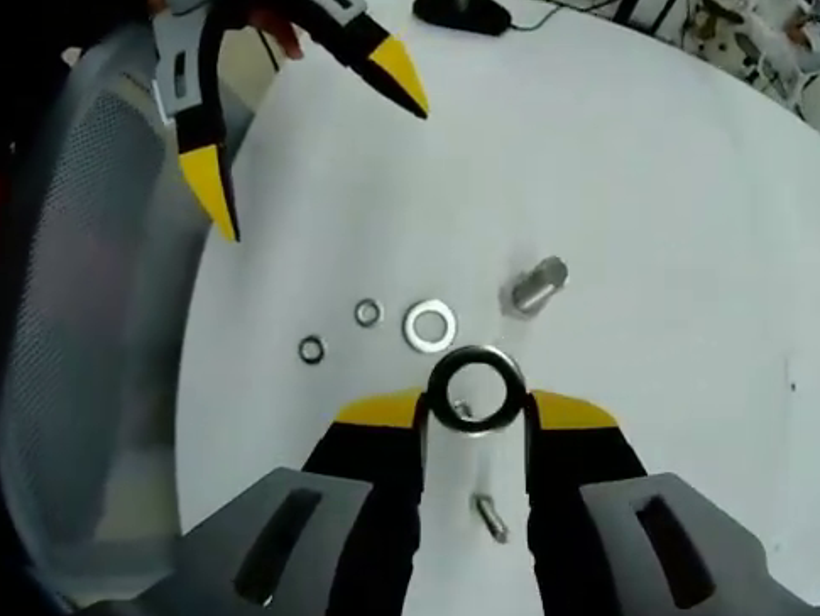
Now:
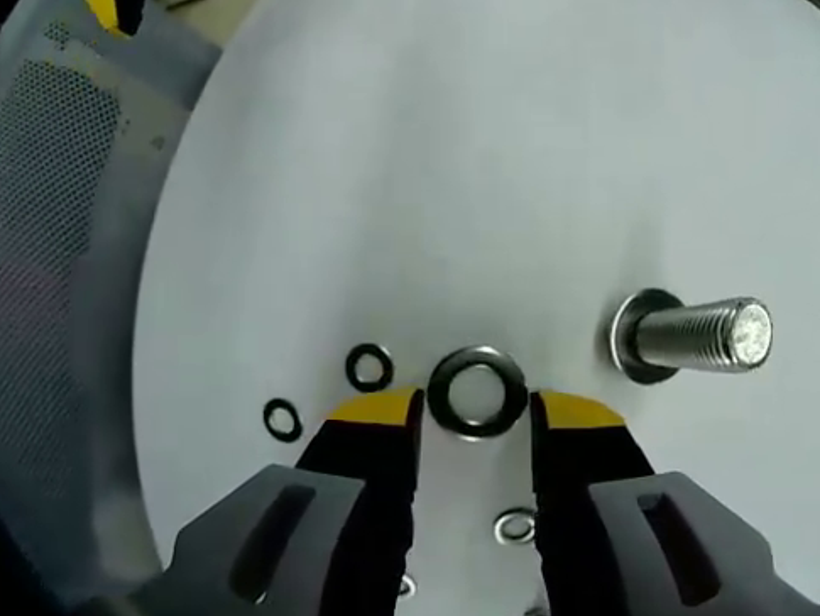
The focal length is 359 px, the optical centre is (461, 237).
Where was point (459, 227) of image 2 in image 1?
[419, 237]
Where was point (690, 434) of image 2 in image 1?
[567, 358]
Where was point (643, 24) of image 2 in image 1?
[540, 108]
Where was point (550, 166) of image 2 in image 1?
[470, 204]
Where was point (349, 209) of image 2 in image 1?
[357, 226]
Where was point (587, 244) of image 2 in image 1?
[491, 246]
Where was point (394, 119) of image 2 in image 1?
[382, 175]
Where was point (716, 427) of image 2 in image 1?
[586, 356]
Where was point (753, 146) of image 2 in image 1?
[612, 185]
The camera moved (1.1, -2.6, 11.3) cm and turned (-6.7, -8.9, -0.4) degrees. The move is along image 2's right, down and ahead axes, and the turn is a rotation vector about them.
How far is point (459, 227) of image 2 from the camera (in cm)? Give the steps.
Same point in image 1: (419, 237)
Lens distortion: small
With the camera's turn undone = (419, 237) rotated by (6.7, 8.9, 0.4) degrees = (475, 195)
Parallax in y = 195 - 227 = -32 px
Pixels from centre = 195 - 237 = -42 px
Depth = (focal length * move down - pixels from centre * move ahead) / parallax = (359 * (-2.6) - (-42) * 11.3) / (-32) = (-933.4 - (-474.6)) / (-32) = -458.8 / (-32) = 14.3 cm
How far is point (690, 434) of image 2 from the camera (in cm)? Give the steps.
Same point in image 1: (567, 358)
Lens distortion: too large to triangulate
Depth: about 11.3 cm
